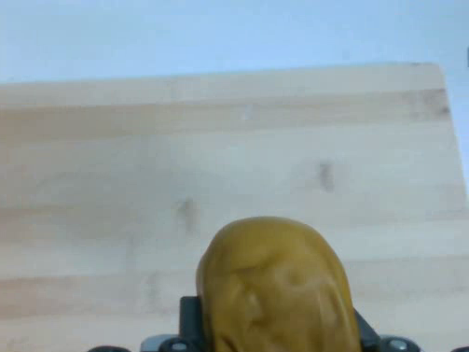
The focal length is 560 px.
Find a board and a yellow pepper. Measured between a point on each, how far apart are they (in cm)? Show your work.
Board: at (152, 188), depth ~ 38.1 cm
Yellow pepper: at (277, 313), depth ~ 14.3 cm
Difference across the image ~ 6.1 cm
Depth difference = 38.1 - 14.3 = 23.8 cm
Total distance = sqrt(difference across the image**2 + depth difference**2) = sqrt(6.1**2 + 23.8**2) = 24.6 cm
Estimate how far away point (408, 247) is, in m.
0.37
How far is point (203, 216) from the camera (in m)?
0.38
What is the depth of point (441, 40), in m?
0.42
